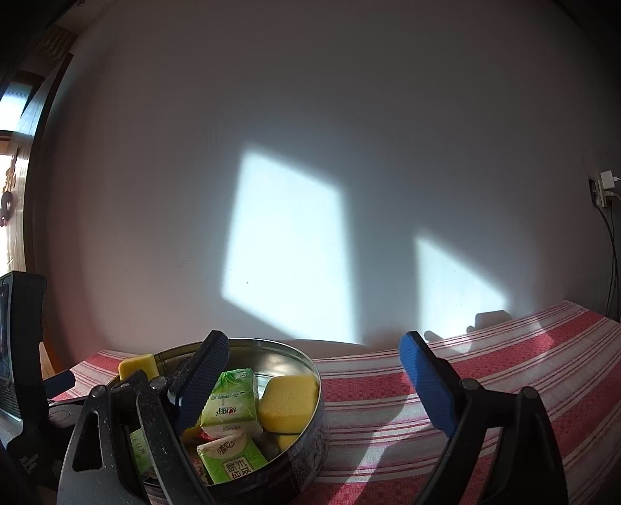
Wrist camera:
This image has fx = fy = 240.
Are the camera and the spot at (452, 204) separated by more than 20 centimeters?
Yes

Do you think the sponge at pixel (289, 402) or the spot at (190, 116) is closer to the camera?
sponge at pixel (289, 402)

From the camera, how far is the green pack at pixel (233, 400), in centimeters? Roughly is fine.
21

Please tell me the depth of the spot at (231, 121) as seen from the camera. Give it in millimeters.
370

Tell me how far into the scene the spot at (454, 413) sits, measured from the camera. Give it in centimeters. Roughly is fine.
6

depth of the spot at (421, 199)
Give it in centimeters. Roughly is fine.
37

